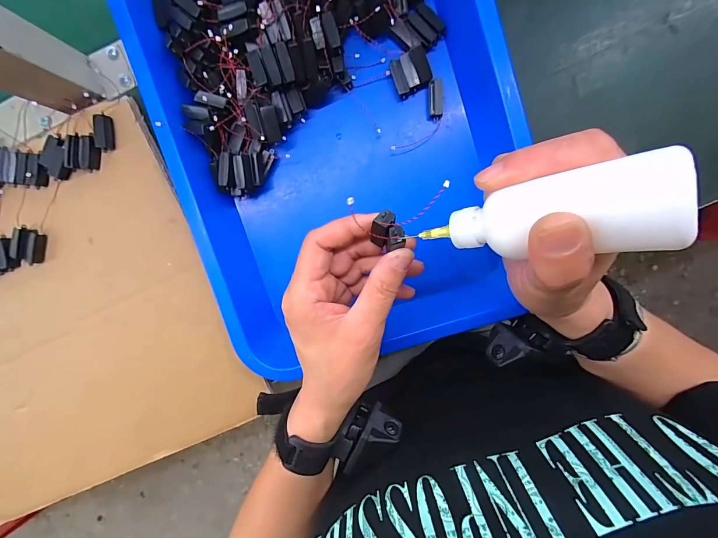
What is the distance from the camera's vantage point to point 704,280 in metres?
0.98

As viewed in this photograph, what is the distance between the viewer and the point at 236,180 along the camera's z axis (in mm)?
284

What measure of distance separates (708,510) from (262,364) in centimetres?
28.5

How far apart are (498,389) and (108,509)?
146.8 cm

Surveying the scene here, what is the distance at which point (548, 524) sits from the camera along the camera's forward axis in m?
0.20

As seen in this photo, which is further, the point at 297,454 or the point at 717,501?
the point at 297,454

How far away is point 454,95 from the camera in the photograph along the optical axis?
29.4cm

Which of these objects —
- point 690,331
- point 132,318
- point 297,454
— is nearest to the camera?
point 297,454

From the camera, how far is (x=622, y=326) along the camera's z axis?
219 mm

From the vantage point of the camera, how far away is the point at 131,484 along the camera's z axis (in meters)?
1.14

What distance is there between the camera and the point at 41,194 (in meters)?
0.31

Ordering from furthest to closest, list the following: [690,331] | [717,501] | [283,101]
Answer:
[690,331], [283,101], [717,501]

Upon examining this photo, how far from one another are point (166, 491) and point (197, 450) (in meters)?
0.16

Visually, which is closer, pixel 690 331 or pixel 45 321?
pixel 45 321

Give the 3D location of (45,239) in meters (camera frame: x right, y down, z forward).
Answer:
(-0.287, -0.027, 0.314)

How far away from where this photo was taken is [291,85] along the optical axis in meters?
0.28

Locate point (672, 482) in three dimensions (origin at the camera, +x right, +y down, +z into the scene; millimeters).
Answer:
(173, 118, 189)

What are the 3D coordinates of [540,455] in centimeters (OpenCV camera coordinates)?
(12.1, 12.5, 22.9)

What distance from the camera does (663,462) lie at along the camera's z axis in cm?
19.9

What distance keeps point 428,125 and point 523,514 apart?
0.29 metres

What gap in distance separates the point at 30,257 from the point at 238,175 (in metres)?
0.21

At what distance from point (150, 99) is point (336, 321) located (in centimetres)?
22.9

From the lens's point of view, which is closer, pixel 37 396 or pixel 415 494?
pixel 415 494
